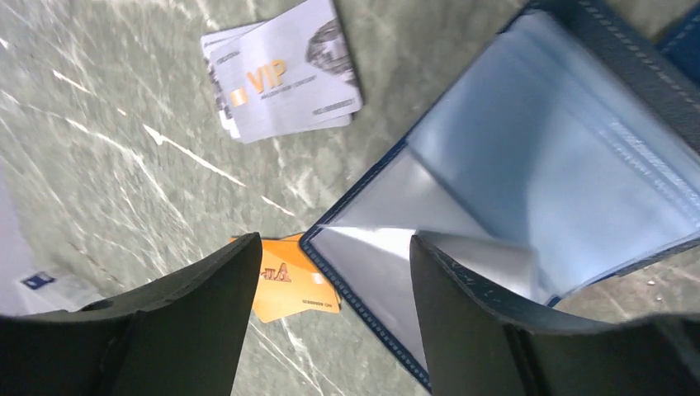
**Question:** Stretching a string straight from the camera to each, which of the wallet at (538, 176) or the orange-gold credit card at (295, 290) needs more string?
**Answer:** the orange-gold credit card

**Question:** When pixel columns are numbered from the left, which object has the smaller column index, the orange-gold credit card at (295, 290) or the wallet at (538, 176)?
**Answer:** the orange-gold credit card

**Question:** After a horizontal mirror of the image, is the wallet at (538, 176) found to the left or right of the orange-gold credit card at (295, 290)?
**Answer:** left

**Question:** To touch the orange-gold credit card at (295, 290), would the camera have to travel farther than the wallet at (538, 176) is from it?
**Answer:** yes

